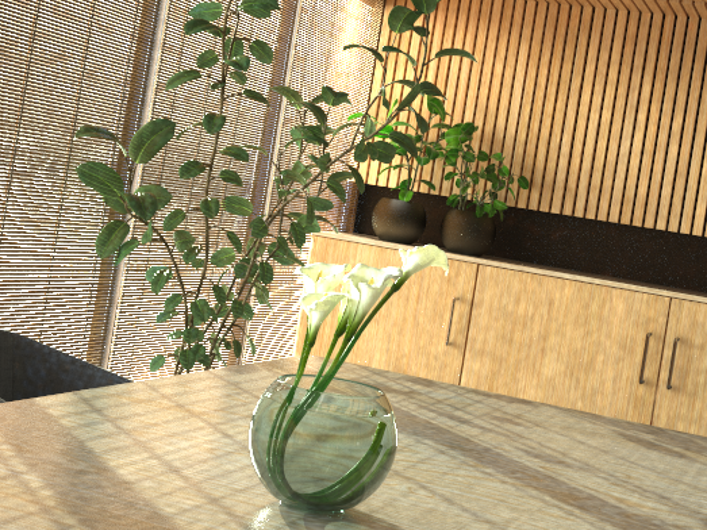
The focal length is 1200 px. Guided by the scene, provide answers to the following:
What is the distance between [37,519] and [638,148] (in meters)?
6.39

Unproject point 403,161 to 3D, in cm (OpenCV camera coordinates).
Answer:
(36, -74, 848)

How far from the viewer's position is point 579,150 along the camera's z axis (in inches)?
316

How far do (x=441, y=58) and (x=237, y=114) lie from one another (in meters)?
2.08

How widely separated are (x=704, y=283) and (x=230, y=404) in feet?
17.4

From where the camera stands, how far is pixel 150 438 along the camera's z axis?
278cm

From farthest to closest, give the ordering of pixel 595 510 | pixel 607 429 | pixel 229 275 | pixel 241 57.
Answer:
pixel 229 275 → pixel 241 57 → pixel 607 429 → pixel 595 510

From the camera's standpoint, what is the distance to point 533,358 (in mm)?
7513

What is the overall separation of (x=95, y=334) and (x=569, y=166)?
3.72 meters

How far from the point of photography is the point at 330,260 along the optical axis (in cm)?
804

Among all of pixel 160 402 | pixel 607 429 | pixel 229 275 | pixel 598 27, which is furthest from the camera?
pixel 598 27

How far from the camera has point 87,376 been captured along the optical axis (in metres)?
3.99

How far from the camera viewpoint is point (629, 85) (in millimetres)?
8081

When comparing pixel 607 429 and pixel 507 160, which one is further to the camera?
pixel 507 160

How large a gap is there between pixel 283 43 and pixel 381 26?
61.4 inches

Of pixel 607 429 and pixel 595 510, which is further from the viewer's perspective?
pixel 607 429

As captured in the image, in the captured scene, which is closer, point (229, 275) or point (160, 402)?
point (160, 402)

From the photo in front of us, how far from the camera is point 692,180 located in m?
7.73

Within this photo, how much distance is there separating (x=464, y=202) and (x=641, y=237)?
1286mm

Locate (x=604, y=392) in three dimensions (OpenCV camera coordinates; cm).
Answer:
(155, 79, 734)

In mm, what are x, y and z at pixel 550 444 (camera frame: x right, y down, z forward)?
(568, 515, 3447)

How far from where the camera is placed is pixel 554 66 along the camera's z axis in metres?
8.08

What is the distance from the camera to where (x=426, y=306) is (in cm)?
778
